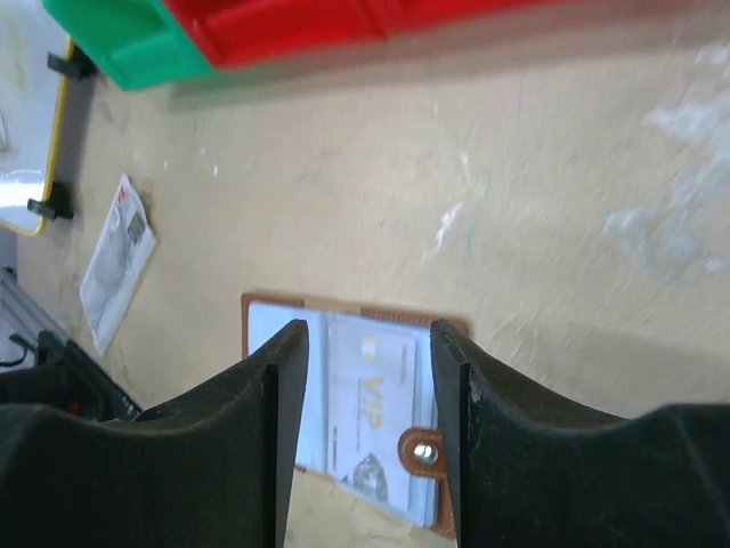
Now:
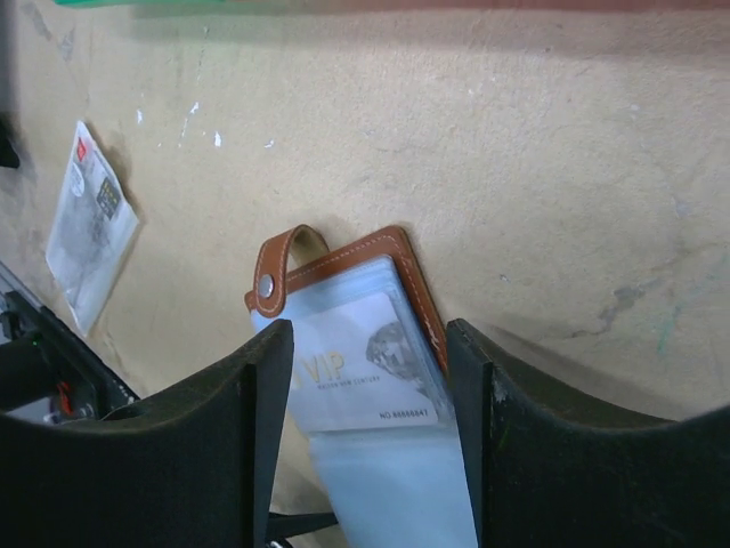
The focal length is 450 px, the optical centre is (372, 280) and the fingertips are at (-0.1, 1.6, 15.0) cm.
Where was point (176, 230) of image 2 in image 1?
[182, 243]
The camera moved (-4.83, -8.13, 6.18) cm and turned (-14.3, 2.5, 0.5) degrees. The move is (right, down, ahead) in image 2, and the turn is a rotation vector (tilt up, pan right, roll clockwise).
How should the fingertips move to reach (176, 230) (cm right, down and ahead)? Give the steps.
Match in image 1: (182, 243)
Lens distortion: small
Corrected for the turn = (182, 243) rotated by (14.3, -2.5, -0.5) degrees = (146, 125)
Parallax in y = 125 − 230 = -105 px
Pixels from centre = 125 − 280 = -155 px
Depth = (focal length × move down − pixels from centre × move ahead) / parallax = (450 × (-8.13) − (-155) × 6.18) / (-105) = (-3658.5 − (-957.9)) / (-105) = -2700.6 / (-105) = 25.7 cm
Right of the camera = (x − centre x) × depth / focal length = (176 − 372) × 25.7 / 450 = -11.2 cm
Down from the camera = (y − centre y) × depth / focal length = (230 − 280) × 25.7 / 450 = -2.9 cm
From the fingertips = (right, down, depth) − fingertips = (-11.2, -2.9, 25.7) − (-0.1, 1.6, 15.0) = (-11.1, -4.5, 10.7) cm
Between the fingers? no
